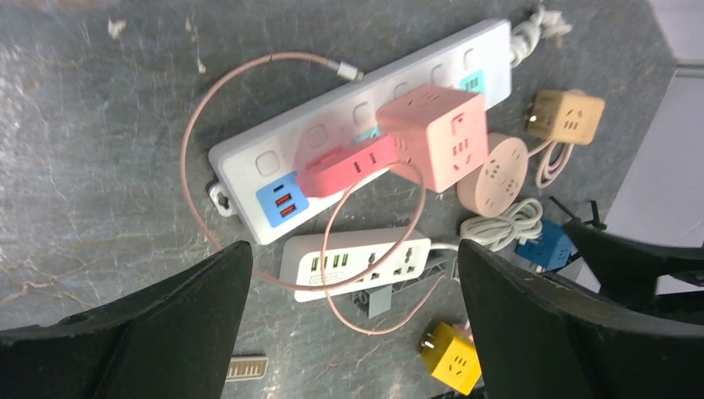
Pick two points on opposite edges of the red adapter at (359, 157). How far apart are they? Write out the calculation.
Physical size ≈ 6.9 cm
Opposite edges: (301, 187), (394, 141)
Apparent size = √((394 - 301)² + (187 - 141)²) = 104 px
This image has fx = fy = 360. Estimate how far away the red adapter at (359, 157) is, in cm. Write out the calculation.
Distance = focal length · physical size / apparent size = 360 · 6.9 / 104 = 23.9 cm
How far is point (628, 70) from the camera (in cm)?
59.5
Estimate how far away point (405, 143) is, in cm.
26.9
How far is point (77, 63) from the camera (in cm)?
19.5
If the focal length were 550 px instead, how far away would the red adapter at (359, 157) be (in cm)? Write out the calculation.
Distance = focal length · physical size / apparent size = 550 · 6.9 / 104 = 36.5 cm
